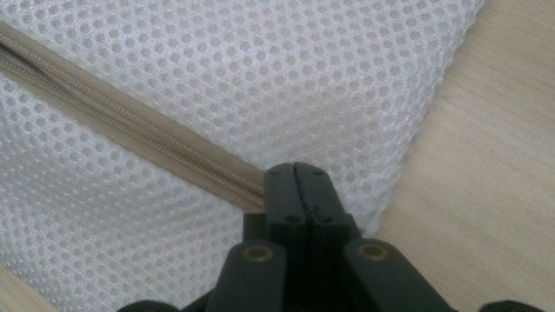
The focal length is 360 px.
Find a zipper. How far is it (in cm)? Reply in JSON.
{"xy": [119, 115], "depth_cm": 12.5}
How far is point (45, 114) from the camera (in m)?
0.128
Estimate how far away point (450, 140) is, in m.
0.110
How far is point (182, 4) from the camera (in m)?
0.129
